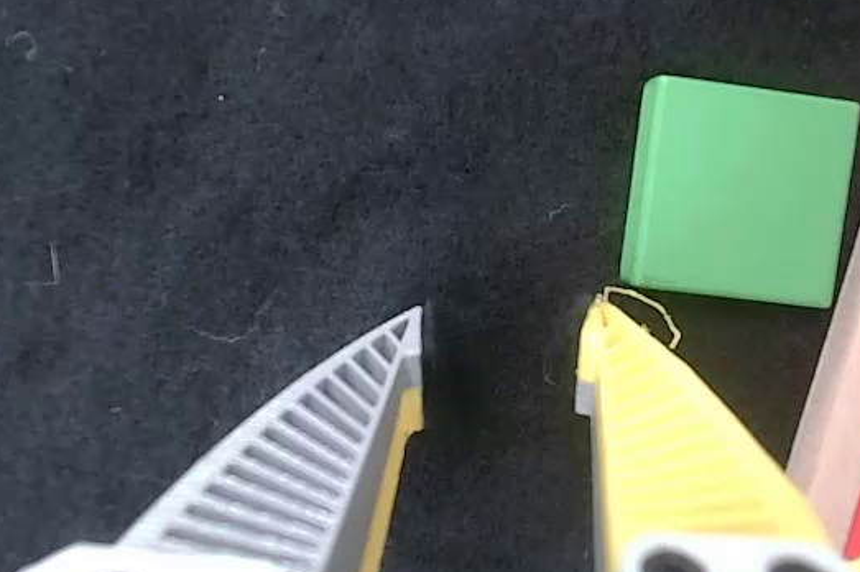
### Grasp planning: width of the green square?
1.4 inches.

